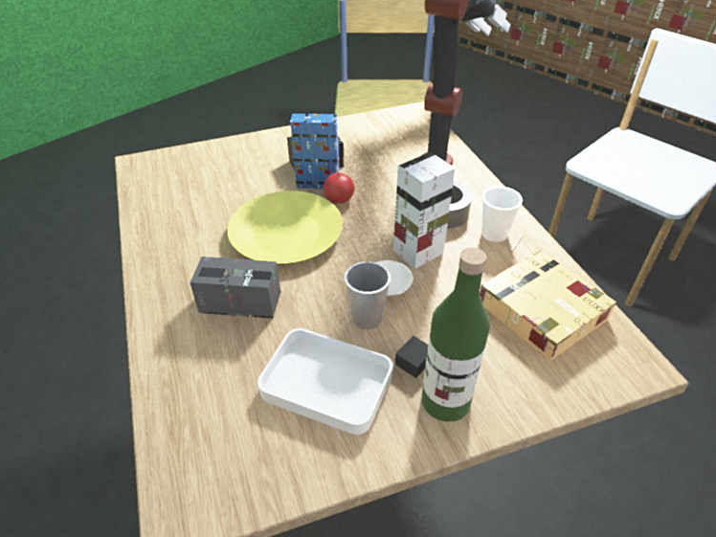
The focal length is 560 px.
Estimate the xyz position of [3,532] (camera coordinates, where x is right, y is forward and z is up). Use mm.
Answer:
(-1009, 1562, -751)

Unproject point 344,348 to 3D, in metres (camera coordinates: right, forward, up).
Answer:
(-0.023, 0.913, -0.132)

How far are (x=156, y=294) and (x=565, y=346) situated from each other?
72.6cm

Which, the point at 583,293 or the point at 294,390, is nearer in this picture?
the point at 294,390

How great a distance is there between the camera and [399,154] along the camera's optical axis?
136.9 cm

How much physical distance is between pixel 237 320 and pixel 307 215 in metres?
0.310

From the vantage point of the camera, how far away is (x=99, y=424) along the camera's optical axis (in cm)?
181.2

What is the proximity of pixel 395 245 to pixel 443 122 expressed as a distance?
1.026 ft

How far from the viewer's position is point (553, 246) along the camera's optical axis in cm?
111.9

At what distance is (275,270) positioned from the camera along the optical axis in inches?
38.19

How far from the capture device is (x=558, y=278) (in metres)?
0.987

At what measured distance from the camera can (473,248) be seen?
2.169 ft

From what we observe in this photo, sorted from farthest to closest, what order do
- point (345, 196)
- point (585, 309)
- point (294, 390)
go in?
1. point (345, 196)
2. point (585, 309)
3. point (294, 390)

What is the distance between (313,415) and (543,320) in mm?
404

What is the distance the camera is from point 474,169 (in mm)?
1318

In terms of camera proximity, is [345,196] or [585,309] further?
[345,196]

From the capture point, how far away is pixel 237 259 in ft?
3.208

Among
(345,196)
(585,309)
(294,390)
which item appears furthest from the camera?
(345,196)

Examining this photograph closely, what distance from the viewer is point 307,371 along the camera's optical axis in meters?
0.894

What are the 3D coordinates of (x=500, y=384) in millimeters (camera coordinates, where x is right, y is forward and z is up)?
(224, 880, -183)

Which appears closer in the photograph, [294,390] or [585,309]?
[294,390]

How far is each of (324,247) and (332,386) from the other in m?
0.311

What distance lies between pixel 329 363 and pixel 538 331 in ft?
1.125
